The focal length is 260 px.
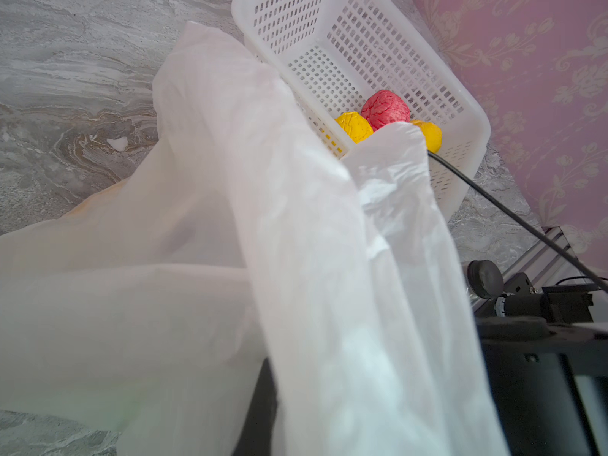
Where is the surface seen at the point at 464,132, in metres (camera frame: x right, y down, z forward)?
(0.251, -0.141, 0.431)

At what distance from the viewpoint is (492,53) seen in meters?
0.637

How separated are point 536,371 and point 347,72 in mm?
477

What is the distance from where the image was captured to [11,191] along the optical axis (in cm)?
22.5

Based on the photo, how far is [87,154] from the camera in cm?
26.3

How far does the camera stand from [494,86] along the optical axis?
655 mm

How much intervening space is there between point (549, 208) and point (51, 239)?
0.920 meters

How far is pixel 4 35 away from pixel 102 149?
0.539 feet

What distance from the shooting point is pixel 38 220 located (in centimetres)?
22.9

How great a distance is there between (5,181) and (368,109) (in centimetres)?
46.5

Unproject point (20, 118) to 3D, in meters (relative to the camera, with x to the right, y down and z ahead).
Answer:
(-0.304, -0.110, 0.242)

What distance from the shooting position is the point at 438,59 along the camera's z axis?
0.412 meters

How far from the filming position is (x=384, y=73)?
44.6 centimetres

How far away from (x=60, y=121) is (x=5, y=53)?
9.4 centimetres

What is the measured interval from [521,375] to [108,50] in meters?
0.473

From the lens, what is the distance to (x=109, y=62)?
298 millimetres

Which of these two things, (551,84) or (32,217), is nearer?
(32,217)

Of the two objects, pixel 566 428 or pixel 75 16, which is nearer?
pixel 566 428

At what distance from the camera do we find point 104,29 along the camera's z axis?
30.6cm

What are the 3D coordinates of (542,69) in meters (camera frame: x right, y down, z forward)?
(0.498, -0.313, 0.588)

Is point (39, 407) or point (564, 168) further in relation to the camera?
point (564, 168)

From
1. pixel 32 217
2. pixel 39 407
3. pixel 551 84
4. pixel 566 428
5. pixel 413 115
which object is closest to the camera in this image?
pixel 566 428

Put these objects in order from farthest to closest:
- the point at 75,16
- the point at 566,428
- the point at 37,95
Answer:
the point at 75,16 > the point at 37,95 > the point at 566,428
